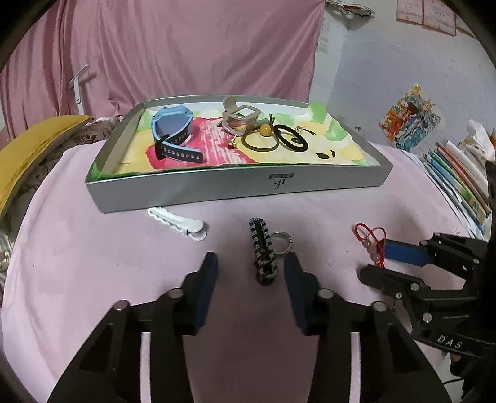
With x increasing rightward, is the step dx from the light blue plastic watch to the image centre positive?

yes

Adding atmospheric haze in post, where far objects fade toward gray, which of the light blue plastic watch or the black-and-white striped clip seen at (263, 250) would keep more of its original color?

the black-and-white striped clip

Suppose scene points in front of the lens get negative z values. Which object's z is the maximum of the two, the light blue plastic watch or the black-and-white striped clip seen at (263, 250)?

the black-and-white striped clip

Looking at the front of a transparency of this image, is the white plastic clip seen at (176, 223) on the left or right of the black-and-white striped clip seen at (263, 250)?

left

Cutting a strip off one side of this photo to lose the light blue plastic watch but keep the black-and-white striped clip seen at (263, 250), which side should I cut, left or right?

left

